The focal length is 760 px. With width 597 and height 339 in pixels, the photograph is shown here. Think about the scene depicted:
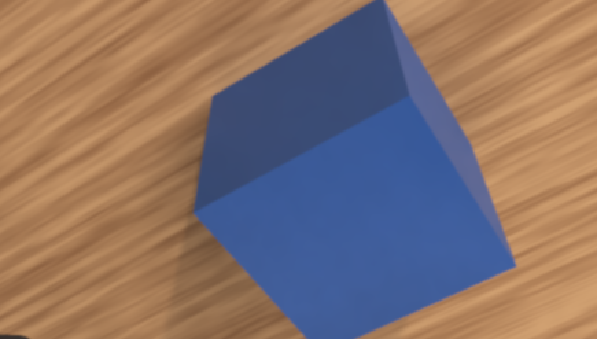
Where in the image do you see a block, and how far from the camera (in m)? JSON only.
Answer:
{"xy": [347, 183], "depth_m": 0.124}

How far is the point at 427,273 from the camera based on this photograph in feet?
0.442

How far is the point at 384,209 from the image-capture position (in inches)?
4.99

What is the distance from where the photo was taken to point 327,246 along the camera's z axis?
0.131m

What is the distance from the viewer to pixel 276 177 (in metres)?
0.123

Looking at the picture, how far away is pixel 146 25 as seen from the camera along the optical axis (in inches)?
5.96
